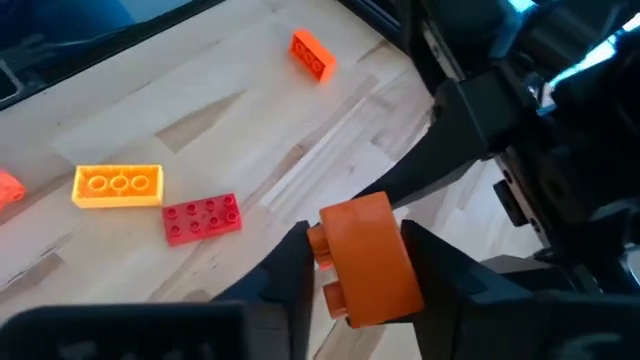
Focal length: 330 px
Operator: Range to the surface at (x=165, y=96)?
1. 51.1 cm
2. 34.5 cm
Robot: 2
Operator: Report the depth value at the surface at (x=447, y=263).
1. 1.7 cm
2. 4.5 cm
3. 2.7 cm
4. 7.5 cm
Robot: 4
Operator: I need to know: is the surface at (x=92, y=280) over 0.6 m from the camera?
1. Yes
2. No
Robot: 2
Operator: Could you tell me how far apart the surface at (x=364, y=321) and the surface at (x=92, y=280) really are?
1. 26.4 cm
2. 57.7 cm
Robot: 1
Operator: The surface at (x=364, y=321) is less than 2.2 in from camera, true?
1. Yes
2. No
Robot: 2
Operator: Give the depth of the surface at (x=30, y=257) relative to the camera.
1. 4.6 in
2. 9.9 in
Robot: 2
